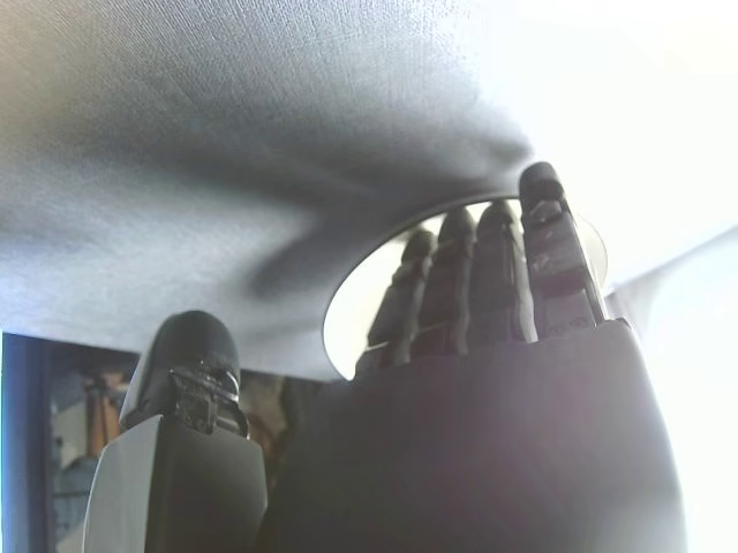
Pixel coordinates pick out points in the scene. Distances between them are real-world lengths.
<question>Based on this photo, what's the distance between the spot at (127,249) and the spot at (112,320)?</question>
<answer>roughly 0.101 m</answer>
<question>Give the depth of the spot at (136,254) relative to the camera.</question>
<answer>roughly 0.163 m</answer>
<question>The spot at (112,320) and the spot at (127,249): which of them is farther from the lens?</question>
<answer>the spot at (112,320)</answer>
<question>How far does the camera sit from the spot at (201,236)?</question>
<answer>roughly 0.160 m</answer>
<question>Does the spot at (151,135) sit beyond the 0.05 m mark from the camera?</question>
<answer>yep</answer>
